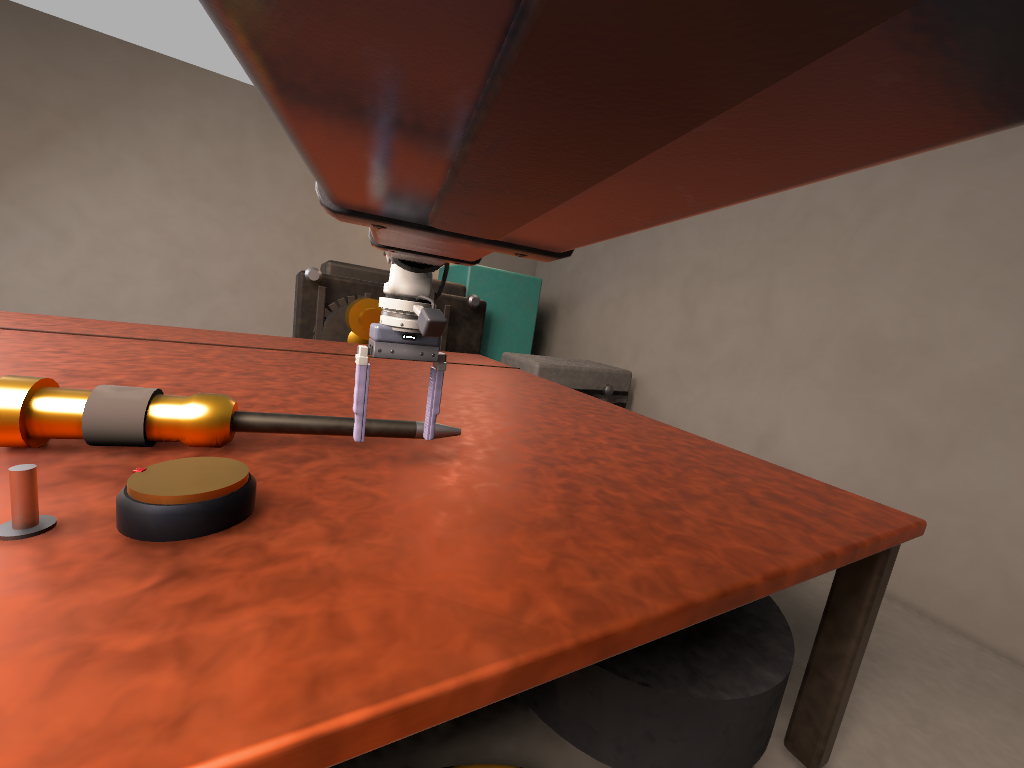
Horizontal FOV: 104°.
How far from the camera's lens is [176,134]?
3612 millimetres

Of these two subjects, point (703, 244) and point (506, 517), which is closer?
point (506, 517)

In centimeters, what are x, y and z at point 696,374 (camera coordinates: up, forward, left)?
(8.0, 338.7, -155.4)

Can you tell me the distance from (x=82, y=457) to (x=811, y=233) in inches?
141.85

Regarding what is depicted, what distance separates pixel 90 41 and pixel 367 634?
17.263 ft

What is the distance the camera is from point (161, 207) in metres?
3.668

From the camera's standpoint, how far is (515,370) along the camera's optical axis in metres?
2.958

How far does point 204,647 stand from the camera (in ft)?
1.371

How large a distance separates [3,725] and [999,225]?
134.93 inches

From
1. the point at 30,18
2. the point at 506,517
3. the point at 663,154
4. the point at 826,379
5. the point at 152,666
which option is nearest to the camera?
the point at 663,154

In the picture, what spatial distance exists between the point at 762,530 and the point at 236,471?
3.451 feet

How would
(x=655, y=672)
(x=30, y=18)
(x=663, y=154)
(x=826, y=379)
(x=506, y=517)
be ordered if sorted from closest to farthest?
1. (x=663, y=154)
2. (x=506, y=517)
3. (x=655, y=672)
4. (x=826, y=379)
5. (x=30, y=18)

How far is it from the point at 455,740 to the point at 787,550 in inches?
42.18

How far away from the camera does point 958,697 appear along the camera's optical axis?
1619 mm

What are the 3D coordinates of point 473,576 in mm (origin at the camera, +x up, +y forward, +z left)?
(-284, 593, 57)

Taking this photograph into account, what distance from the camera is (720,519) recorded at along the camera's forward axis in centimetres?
91.9

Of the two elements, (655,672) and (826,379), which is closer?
(655,672)

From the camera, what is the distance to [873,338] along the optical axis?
238.2 cm

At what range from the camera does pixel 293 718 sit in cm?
36.3

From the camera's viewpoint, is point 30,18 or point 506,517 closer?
point 506,517

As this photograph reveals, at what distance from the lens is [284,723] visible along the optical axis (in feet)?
1.172

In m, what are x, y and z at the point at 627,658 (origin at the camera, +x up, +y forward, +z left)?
(-0.782, 1.146, -0.329)

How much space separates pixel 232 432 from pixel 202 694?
66.5 cm
